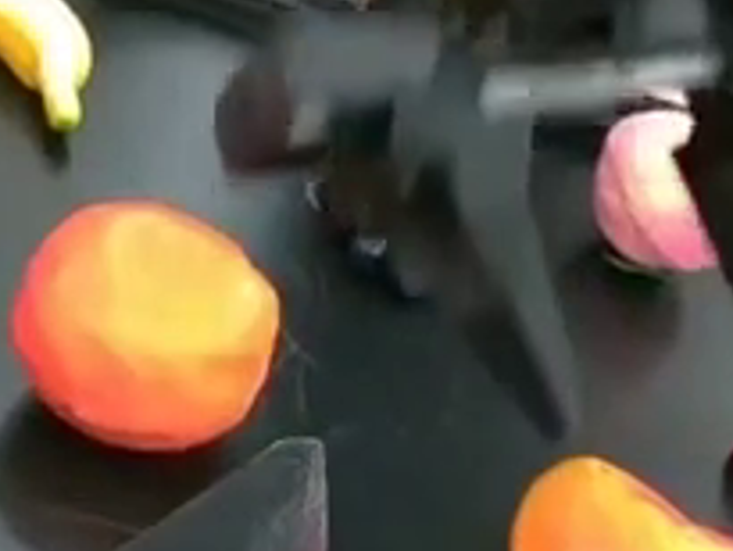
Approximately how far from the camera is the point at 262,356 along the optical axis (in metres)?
0.350

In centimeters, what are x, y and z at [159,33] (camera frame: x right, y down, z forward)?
(-10.2, -12.1, 60.5)

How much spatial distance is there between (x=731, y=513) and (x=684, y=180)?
0.169 m

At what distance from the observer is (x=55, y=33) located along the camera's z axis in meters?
0.512

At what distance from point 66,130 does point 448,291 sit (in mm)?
290

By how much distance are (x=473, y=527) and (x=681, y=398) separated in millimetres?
139

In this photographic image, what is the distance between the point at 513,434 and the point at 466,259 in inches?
7.48

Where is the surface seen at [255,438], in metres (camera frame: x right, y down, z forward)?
(-0.035, 0.053, 0.384)

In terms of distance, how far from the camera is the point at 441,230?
0.247 metres

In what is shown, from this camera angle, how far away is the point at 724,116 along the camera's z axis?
296mm

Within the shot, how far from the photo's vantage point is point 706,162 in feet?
0.992

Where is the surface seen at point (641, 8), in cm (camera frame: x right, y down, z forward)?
(6.4, -6.2, 26.6)

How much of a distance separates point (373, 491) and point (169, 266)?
0.101 meters

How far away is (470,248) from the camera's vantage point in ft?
0.806

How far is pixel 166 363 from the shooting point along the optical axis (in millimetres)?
329

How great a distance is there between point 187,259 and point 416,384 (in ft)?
0.402

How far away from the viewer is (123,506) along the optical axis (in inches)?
13.56

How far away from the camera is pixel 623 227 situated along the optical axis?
528 mm
